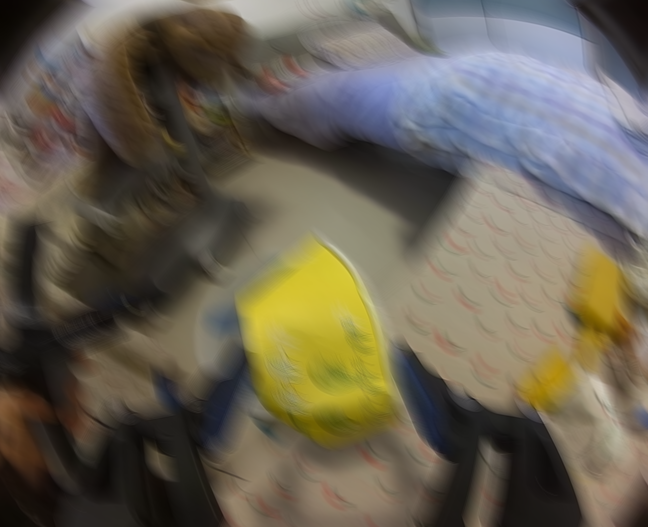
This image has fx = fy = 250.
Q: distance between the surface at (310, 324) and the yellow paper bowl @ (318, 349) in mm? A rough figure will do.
12
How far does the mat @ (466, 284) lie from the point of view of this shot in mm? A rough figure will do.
213
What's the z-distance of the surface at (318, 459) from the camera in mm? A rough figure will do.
165
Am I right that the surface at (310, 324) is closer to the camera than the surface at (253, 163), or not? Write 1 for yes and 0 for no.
1
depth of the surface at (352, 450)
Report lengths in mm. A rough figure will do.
164
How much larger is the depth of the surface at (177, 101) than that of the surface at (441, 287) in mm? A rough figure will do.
325
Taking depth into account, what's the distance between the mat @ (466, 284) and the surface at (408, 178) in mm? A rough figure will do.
735
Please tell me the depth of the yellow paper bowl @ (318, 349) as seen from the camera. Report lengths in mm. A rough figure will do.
110
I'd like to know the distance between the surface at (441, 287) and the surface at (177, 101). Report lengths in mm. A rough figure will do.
910
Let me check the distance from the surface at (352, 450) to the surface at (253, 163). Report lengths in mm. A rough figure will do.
1530
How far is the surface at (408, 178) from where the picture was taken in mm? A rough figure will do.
816
